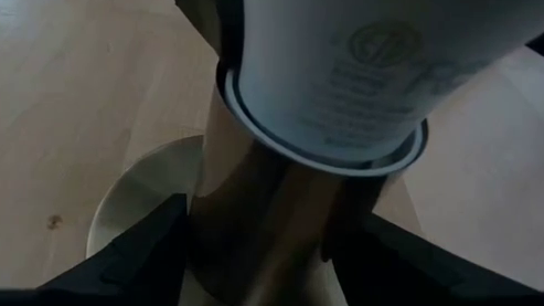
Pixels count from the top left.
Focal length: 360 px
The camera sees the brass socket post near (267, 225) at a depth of 7.8 centimetres.
